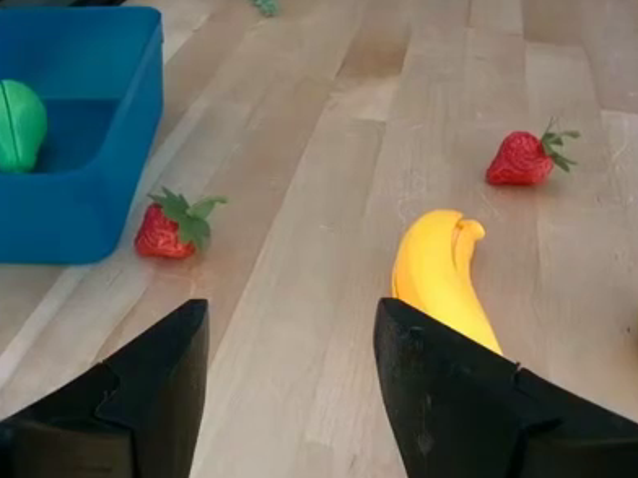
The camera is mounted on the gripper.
- Relative to the gripper, is the banana at column 441, row 278 on the left?
- no
